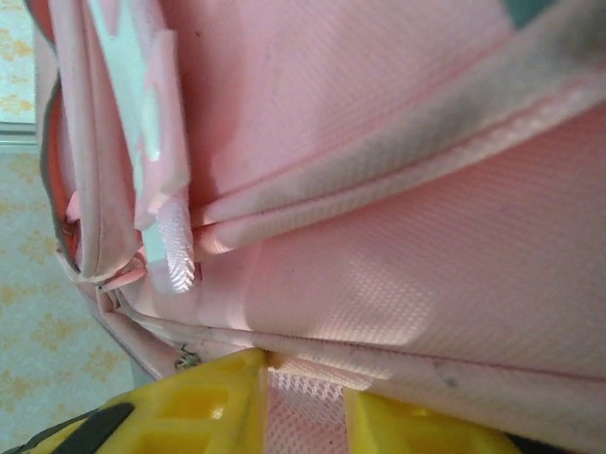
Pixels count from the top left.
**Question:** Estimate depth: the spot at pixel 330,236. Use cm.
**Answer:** 7

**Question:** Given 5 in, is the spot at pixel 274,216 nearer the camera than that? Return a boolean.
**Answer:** true

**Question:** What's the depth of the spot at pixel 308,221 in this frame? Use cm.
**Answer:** 7

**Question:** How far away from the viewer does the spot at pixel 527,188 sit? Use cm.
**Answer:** 5

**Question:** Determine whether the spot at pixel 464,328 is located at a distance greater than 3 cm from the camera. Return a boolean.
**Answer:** true

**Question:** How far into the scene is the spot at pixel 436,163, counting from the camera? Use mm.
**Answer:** 54

